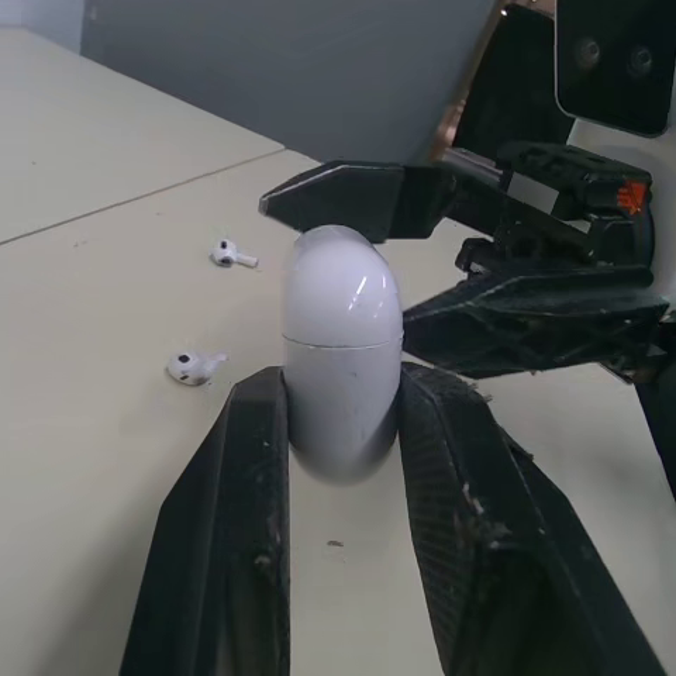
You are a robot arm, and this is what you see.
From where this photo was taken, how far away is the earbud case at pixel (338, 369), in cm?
Around 8.3 cm

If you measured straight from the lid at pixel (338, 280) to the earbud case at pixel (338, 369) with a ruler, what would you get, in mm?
Around 14 mm

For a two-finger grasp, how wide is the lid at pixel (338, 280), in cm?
Around 1.8 cm

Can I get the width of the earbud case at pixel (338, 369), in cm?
Around 1.8 cm

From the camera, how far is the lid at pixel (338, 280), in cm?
Around 8.5 cm

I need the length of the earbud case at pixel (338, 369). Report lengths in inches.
Around 1.7 in

